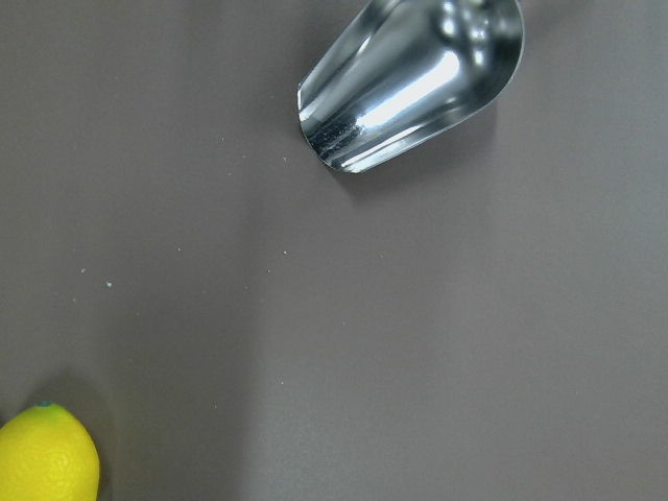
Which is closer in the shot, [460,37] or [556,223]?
[460,37]

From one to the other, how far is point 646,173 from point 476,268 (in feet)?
0.448

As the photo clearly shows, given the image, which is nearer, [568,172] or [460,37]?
[460,37]

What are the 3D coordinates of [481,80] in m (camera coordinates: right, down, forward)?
(0.093, -0.106, 0.306)

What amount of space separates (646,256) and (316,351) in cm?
23.6

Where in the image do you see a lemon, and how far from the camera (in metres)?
(47, 459), 0.266 metres

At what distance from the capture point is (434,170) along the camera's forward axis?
1.085 ft

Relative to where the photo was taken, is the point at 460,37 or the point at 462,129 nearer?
the point at 460,37

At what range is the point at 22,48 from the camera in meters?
0.326

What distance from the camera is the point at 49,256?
1.059 ft

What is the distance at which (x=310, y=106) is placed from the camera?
1.035 ft

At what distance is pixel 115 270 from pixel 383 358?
190 millimetres

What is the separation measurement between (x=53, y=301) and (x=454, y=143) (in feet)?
0.953

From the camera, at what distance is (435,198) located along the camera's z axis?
33.0 cm

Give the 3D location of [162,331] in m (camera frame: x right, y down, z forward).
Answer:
(-0.116, 0.055, 0.323)

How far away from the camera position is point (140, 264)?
324mm

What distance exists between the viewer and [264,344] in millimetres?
324

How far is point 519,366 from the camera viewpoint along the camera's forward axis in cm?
32.8
